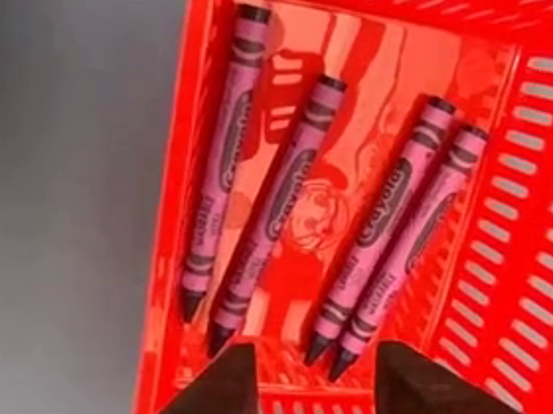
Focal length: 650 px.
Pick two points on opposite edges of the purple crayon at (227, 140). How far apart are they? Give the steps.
Actual size ≈ 8.9 cm
Opposite edges: (190, 321), (256, 6)
Apparent size = √((256 - 190)² + (321 - 6)²) = 322 px
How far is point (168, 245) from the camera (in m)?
0.132
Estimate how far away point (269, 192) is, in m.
0.184
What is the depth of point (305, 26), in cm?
17.2
